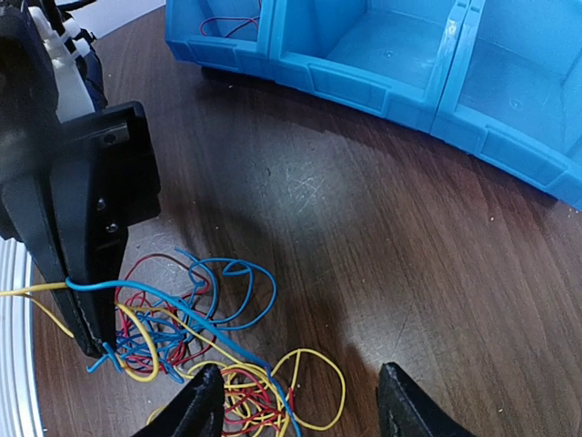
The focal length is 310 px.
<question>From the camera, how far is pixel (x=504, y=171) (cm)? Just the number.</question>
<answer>23.0</answer>
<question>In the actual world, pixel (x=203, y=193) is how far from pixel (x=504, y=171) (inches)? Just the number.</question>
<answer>10.7</answer>
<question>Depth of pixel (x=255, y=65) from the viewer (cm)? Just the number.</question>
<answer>27.2</answer>
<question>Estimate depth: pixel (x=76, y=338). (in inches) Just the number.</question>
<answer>3.6</answer>
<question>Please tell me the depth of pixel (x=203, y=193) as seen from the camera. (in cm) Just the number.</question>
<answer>26.6</answer>
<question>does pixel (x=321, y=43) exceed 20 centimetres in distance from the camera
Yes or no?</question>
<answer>yes</answer>
